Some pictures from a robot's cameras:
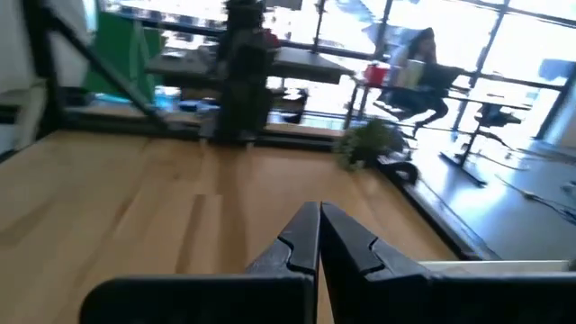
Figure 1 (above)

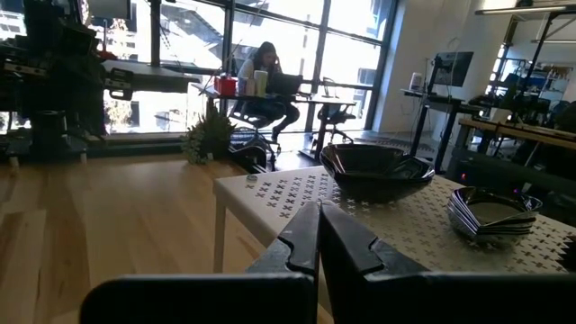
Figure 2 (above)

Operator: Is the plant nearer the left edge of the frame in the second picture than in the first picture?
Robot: yes
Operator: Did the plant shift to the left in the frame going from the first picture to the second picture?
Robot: yes
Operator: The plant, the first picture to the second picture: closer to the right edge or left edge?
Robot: left edge
